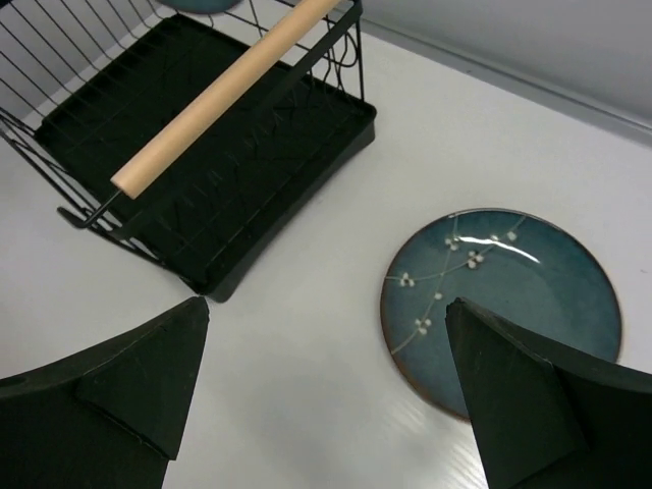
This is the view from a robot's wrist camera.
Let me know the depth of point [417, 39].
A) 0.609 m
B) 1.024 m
A)

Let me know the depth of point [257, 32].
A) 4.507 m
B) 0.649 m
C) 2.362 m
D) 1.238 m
B)

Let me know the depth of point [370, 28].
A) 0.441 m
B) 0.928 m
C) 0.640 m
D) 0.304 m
C)

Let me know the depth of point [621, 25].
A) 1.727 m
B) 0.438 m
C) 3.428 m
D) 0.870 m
B)

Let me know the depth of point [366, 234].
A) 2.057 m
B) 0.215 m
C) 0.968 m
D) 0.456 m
D)

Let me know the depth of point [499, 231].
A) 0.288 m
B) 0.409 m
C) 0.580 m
B)

